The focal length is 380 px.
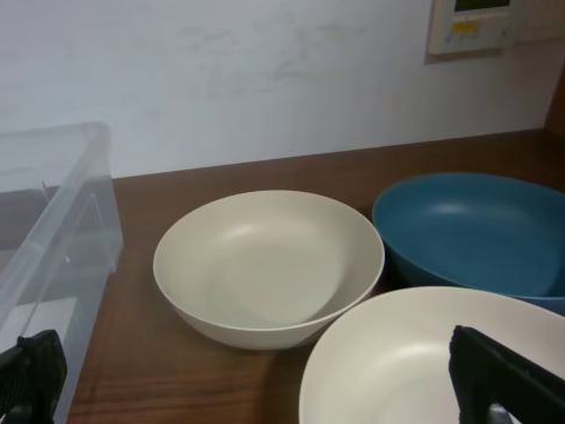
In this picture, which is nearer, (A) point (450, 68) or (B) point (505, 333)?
(B) point (505, 333)

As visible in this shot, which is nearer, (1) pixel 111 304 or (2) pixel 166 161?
(1) pixel 111 304

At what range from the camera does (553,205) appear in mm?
398

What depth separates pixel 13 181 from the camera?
39.3 cm

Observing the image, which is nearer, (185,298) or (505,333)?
(505,333)

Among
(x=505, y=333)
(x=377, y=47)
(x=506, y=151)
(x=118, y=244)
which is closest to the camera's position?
(x=505, y=333)

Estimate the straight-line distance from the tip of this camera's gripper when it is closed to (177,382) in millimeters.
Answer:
217

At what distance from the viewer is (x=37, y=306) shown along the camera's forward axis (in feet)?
0.734

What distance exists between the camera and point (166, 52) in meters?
0.517

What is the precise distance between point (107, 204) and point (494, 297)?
34.7 centimetres

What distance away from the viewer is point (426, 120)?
640 mm

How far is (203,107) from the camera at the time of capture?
564 millimetres

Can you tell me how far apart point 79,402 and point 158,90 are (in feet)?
1.381

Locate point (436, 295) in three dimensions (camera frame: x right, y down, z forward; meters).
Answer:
(0.110, 0.060, 0.287)

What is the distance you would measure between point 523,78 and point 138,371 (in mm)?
685

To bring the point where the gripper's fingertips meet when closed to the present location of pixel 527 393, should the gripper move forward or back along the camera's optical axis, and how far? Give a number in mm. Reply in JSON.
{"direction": "back", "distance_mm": 25}

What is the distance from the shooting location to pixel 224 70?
0.544m

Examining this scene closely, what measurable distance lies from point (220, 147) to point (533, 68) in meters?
0.503

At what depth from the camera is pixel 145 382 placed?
278 mm

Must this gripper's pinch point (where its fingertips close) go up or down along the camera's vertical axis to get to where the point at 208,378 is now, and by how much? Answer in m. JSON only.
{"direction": "down", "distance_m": 0.090}

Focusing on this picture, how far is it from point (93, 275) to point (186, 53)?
340 mm

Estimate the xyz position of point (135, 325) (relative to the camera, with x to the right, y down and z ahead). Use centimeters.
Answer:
(-12.9, 10.0, 32.6)

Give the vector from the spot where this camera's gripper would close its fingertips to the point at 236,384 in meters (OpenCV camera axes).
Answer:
(-0.025, 0.092, 0.182)

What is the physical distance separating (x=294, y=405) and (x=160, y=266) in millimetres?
156

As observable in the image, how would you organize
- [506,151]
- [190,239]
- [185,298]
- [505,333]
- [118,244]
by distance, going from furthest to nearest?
[506,151]
[118,244]
[190,239]
[185,298]
[505,333]

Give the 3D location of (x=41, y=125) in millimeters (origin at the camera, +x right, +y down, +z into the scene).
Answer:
(-358, -129, 534)

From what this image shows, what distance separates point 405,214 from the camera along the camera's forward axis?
42.5 cm
